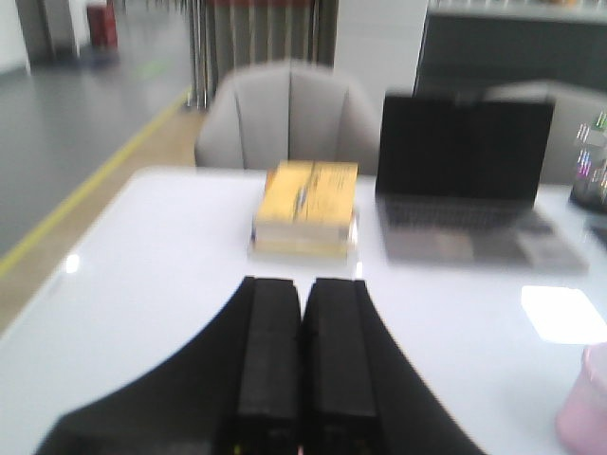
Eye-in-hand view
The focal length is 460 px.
Now find how far the spot at (102, 306) is from the spot at (469, 103). [mm] Roughly is fine.
~666 mm
nearer the camera? the spot at (413, 240) or the spot at (279, 385)
the spot at (279, 385)
please estimate depth for the spot at (524, 263)
[mm] Roughly is fine.
~713 mm
Does the camera see the spot at (469, 103) at a greater distance than the spot at (102, 306)?
yes
depth of the spot at (223, 117)
[mm] Roughly is fine.
~1144 mm
please estimate depth for the spot at (580, 113)
[mm] Roughly is fine.
~1071 mm
How far apart, point to point, are the spot at (524, 263) and the spot at (580, 113) (mm)? Roughly is fine.
~554 mm
